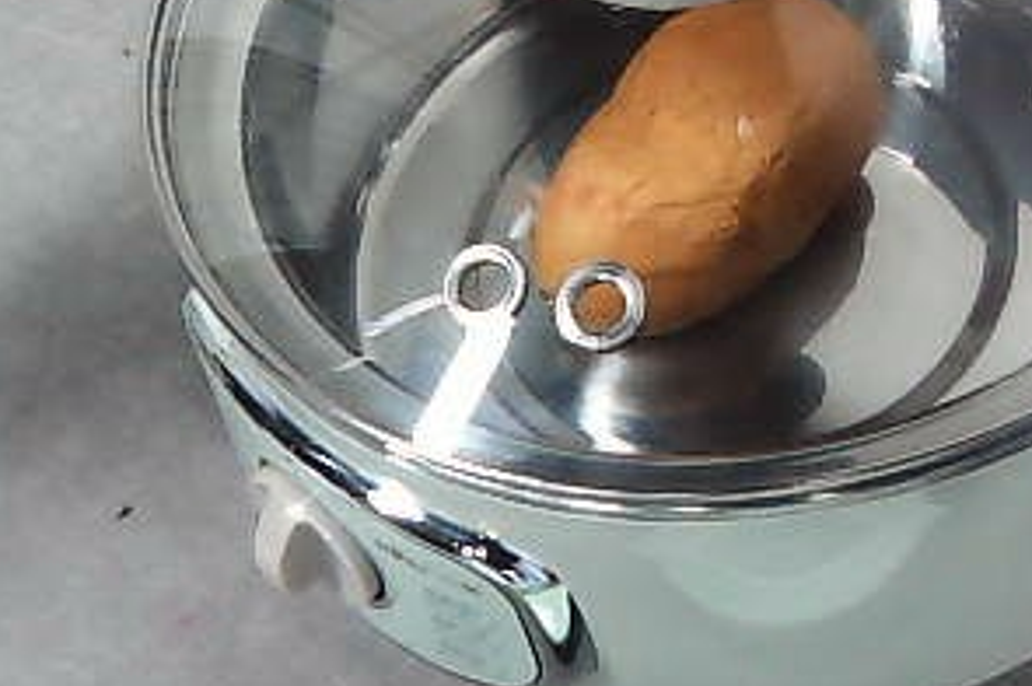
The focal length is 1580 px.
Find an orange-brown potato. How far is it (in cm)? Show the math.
Position in the image: (711, 152)
Endpoints: (611, 95), (797, 254)
Apparent size = √((797 - 611)² + (254 - 95)²) = 245 px
True size ≈ 5.8 cm
Depth = focal length · true size / apparent size = 1580 · 5.8 / 245 = 37.4 cm
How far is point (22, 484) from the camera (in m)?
0.486
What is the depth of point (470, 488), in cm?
29.6
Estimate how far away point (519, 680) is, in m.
0.346
